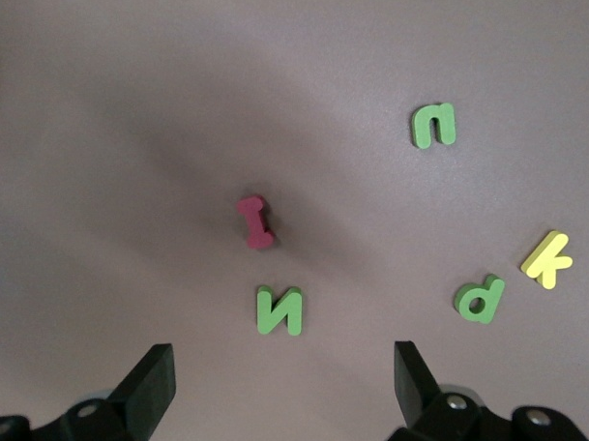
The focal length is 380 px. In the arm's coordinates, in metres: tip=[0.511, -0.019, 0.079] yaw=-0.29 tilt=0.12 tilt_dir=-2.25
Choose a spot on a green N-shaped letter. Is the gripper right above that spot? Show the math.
Green N-shaped letter: at (289, 308)
Spot straight below the gripper: (297, 273)
Error right in the image: about -0.005 m
Error up in the image: about -0.020 m
Image right, in the arm's axes = (cos(yaw), sin(yaw)) = (cos(-0.29), sin(-0.29)) = (0.958, -0.286)
Image up, in the arm's axes = (-sin(yaw), cos(yaw)) = (0.286, 0.958)
Move = error right * image right + error up * image up = -0.005 * (0.958, -0.286) + (-0.020) * (0.286, 0.958) = (-0.011, -0.018) m
New position = tip + move = (0.511, -0.019) + (-0.011, -0.018) = (0.500, -0.037) m
Distance to move = sqrt((-0.011)^2 + (-0.018)^2) = 0.021 m
Lined up (within 0.02 m)? 0.021 >= 0.02, so no
